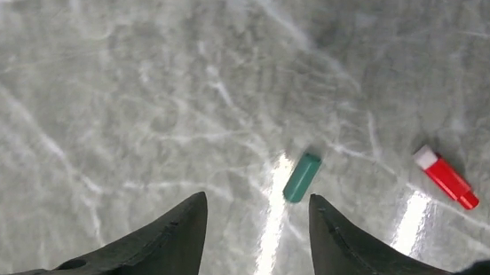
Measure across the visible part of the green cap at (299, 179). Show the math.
Actual size ≈ 3.4 cm
Opposite edges: (288, 201), (314, 154)
Size in the image = √((314 - 288)² + (201 - 154)²) = 54 px
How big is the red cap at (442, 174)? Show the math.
Actual size ≈ 4.2 cm
Opposite edges: (418, 149), (475, 207)
Size in the image = √((475 - 418)² + (207 - 149)²) = 81 px
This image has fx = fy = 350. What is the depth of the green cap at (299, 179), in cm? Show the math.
Depth = focal length × actual size / size in the image = 350 × 3.4 / 54 = 22.0 cm
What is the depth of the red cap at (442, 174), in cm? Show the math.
Depth = focal length × actual size / size in the image = 350 × 4.2 / 81 = 18.1 cm
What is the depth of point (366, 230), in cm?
21.5
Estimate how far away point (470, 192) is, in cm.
18.3
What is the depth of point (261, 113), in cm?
21.1
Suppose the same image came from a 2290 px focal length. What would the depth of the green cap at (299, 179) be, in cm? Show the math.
Depth = focal length × actual size / size in the image = 2290 × 3.4 / 54 = 144.2 cm
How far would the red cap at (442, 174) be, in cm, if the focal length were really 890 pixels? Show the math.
Depth = focal length × actual size / size in the image = 890 × 4.2 / 81 = 46.1 cm
